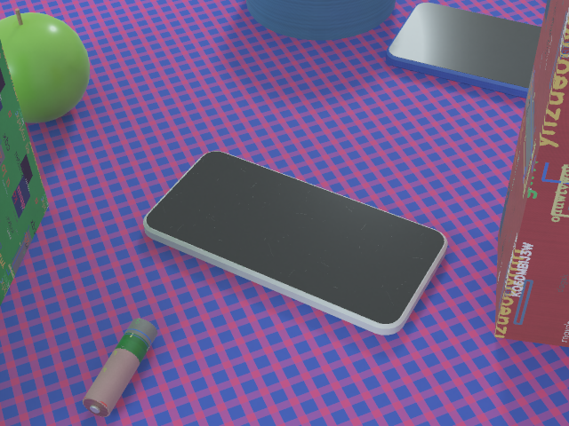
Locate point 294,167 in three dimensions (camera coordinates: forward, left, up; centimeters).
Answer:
(54.1, -0.6, 2.8)

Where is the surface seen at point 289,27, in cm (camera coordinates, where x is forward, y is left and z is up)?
(63.4, -0.3, 13.2)

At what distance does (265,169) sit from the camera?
0.529m

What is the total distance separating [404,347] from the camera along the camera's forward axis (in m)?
0.445

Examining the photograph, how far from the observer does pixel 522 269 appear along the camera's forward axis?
409 mm

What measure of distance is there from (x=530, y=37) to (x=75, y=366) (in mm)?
380

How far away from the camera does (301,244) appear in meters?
0.485

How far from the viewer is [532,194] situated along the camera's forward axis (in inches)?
14.83

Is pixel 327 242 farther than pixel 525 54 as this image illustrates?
No

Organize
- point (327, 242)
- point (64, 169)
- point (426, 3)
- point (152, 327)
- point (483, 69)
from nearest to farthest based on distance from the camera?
point (152, 327) < point (327, 242) < point (64, 169) < point (483, 69) < point (426, 3)

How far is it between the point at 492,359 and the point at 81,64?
0.303 metres

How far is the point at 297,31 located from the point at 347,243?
210 millimetres

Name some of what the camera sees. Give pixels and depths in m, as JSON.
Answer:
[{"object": "phone", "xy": [300, 240], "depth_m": 0.487}]

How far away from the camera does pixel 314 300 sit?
0.459 metres

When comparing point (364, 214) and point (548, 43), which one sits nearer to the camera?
point (548, 43)

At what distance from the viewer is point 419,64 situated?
0.600 m

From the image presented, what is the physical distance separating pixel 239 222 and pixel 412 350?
0.121m

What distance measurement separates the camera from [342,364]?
0.439 meters
